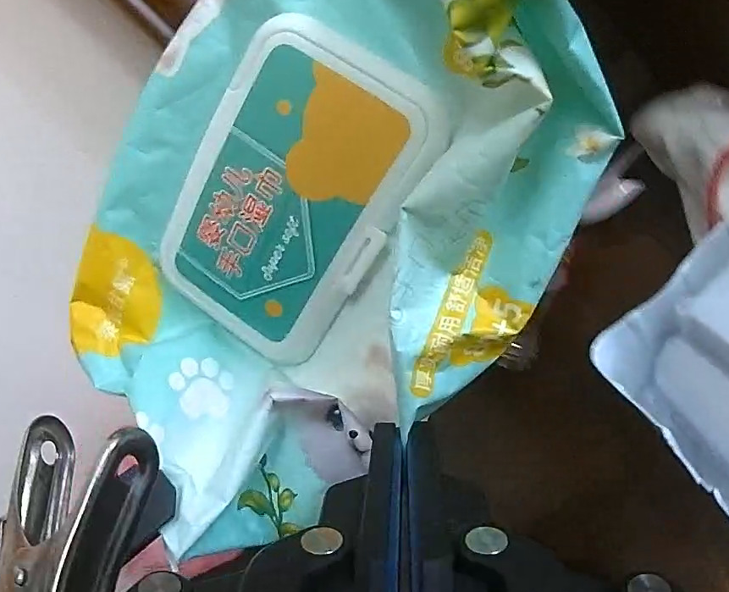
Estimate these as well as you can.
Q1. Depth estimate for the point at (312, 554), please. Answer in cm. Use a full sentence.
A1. As far as I can tell, the point at (312, 554) is 7.4 cm from the camera.

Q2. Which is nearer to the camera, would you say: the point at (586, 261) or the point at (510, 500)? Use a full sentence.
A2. The nearer to the camera, of the point at (586, 261) and the point at (510, 500), is the point at (510, 500).

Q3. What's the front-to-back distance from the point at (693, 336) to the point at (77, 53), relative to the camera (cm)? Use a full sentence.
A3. The depth of the point at (77, 53) minus the depth of the point at (693, 336) comes out to 11.3 cm.

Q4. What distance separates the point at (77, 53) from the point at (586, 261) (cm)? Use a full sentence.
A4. The segment joining the point at (77, 53) and the point at (586, 261) has a length of 27.6 cm.

